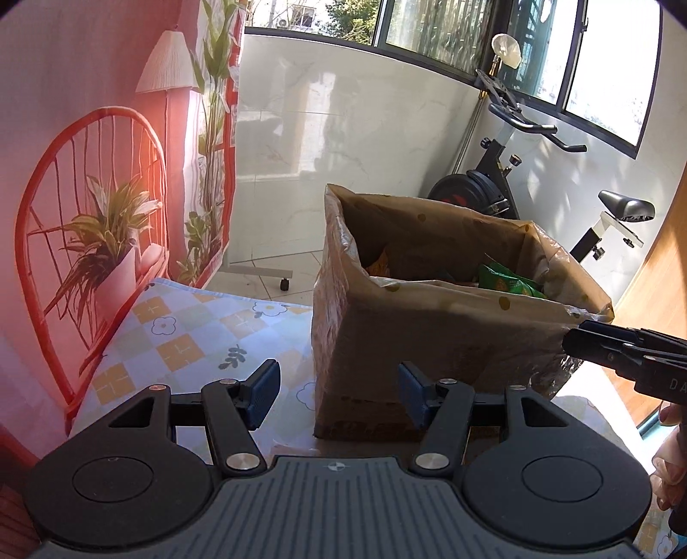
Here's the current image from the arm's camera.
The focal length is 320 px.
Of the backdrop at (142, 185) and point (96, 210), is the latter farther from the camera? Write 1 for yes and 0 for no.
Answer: 0
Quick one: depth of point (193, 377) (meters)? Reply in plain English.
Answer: The depth of point (193, 377) is 0.377 m.
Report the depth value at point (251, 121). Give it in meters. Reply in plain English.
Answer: Point (251, 121) appears at a camera distance of 1.048 m.
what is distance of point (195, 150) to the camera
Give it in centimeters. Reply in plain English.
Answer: The depth of point (195, 150) is 68.2 cm.
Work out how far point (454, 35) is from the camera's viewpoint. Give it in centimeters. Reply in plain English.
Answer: The z-distance from the camera to point (454, 35) is 124.3 cm.
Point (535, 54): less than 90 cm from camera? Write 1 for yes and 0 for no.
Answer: 0
